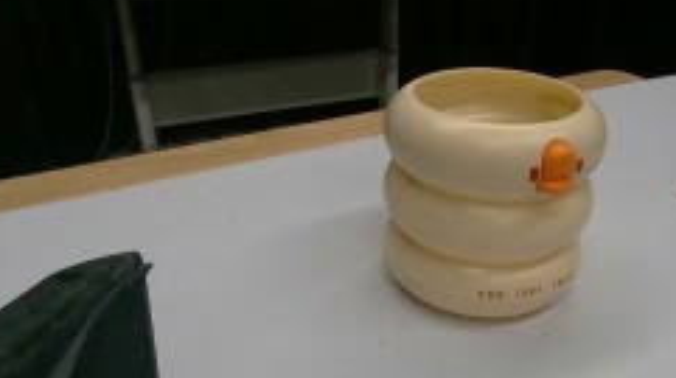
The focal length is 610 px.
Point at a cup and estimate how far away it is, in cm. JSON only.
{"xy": [492, 191], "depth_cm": 25.5}
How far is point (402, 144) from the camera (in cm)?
26.7
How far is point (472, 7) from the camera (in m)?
2.309
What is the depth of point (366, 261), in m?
0.342
